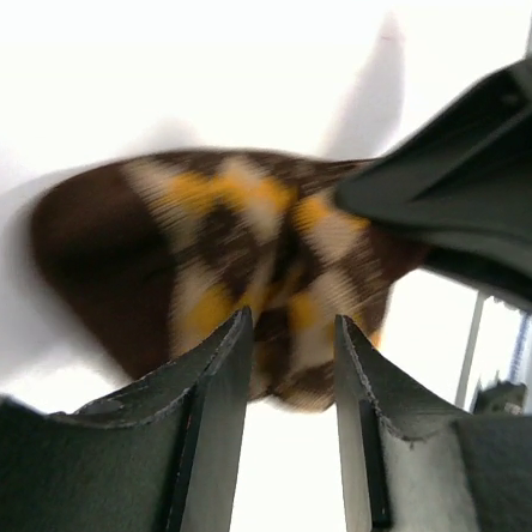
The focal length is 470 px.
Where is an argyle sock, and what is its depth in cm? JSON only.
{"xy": [230, 266], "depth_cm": 15.1}
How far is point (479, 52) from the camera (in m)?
0.26
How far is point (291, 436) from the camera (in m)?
0.22
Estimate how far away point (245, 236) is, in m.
0.15
